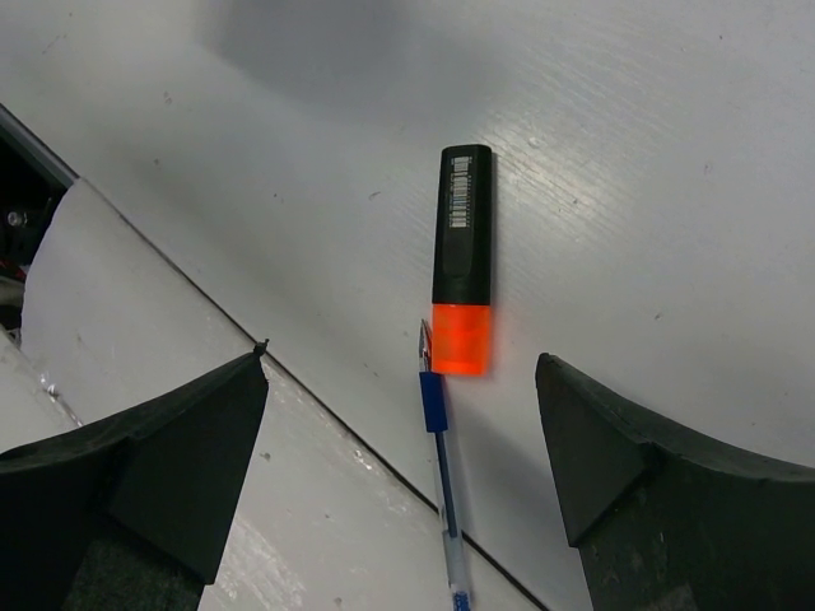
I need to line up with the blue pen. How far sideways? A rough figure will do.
Right 1 cm
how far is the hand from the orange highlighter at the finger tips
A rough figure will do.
Approx. 9 cm
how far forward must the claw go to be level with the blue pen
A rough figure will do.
Approx. 4 cm
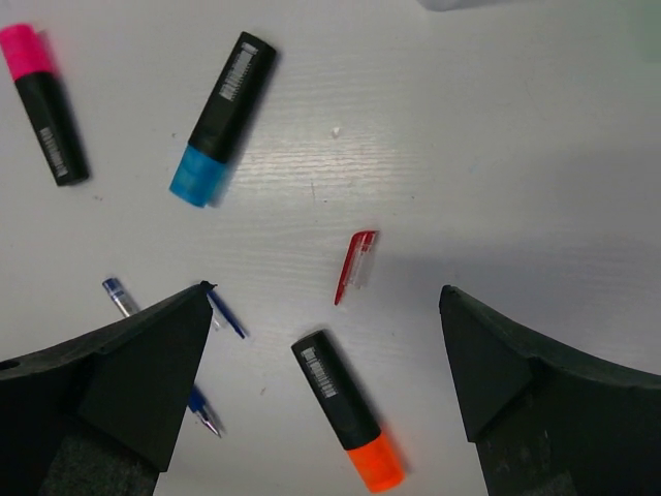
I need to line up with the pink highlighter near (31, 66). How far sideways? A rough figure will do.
Left 20 cm
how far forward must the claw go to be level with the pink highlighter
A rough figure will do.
Approx. 18 cm
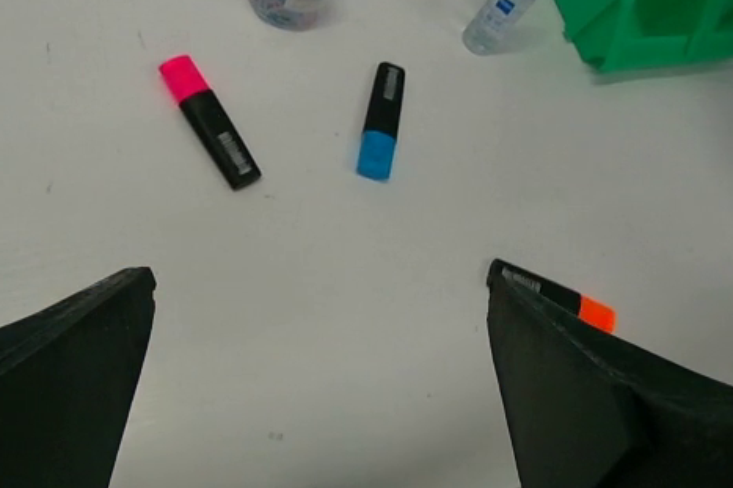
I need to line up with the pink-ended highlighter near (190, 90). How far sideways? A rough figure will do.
Left 10 cm
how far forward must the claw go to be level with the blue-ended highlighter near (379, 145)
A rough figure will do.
Approx. 25 cm
